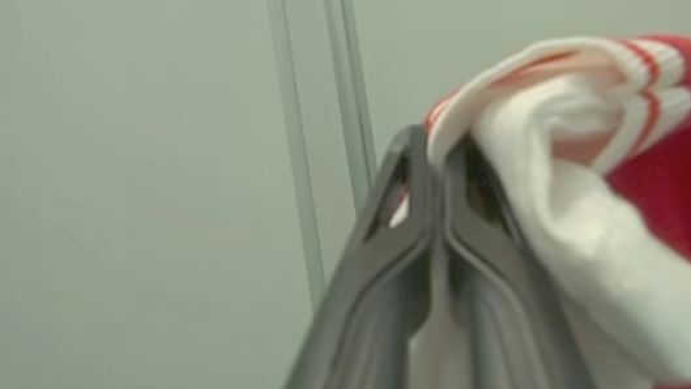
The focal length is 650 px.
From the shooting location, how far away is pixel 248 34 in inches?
40.89

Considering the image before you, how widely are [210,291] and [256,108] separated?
280mm

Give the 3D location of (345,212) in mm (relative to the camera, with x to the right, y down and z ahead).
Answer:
(7, 29, 1100)

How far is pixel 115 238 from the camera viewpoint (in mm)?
926

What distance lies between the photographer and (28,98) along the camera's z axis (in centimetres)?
88.5

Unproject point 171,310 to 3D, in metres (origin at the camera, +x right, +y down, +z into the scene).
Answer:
(-0.231, 0.155, 0.954)

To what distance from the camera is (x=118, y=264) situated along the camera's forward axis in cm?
92.6

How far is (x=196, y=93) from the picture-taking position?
991 mm

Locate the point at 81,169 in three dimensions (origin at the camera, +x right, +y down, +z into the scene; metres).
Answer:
(-0.345, -0.036, 0.910)

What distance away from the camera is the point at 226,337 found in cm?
98.8

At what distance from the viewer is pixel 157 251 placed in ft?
3.117

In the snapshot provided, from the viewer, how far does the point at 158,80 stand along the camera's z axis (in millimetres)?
966

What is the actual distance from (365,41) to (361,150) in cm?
18.6

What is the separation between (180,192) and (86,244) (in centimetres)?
13.7

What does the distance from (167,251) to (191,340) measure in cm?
12.6

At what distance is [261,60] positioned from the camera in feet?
3.424

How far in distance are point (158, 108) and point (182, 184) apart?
11.5 centimetres

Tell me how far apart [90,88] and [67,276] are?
9.79 inches
